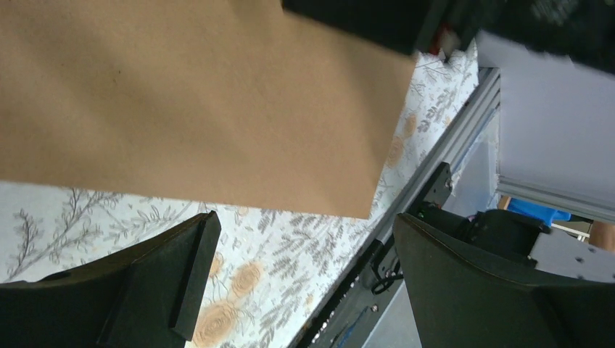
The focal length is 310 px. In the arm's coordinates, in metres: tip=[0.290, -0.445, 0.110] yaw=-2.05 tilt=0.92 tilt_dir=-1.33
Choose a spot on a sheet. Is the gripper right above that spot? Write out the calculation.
Sheet: pixel (287, 250)
Going straight down, the gripper lands at: (211, 174)
Offset right in the picture ≈ 0.068 m
Offset up in the picture ≈ -0.090 m
Picture right, in the arm's axes = (cos(yaw), sin(yaw)) = (cos(-2.05), sin(-2.05)) = (-0.461, -0.887)
Picture up, in the arm's axes = (-sin(yaw), cos(yaw)) = (0.887, -0.461)
Move = offset right · picture right + offset up · picture up = 0.068 · (-0.461, -0.887) + (-0.090) · (0.887, -0.461) = (-0.111, -0.019) m
Target = tip + move = (0.290, -0.445) + (-0.111, -0.019) = (0.179, -0.464) m
Length of the move = √((-0.111)² + (-0.019)²) = 0.113 m
Lined up (within 0.02 m)? 0.113 ≥ 0.02, so no
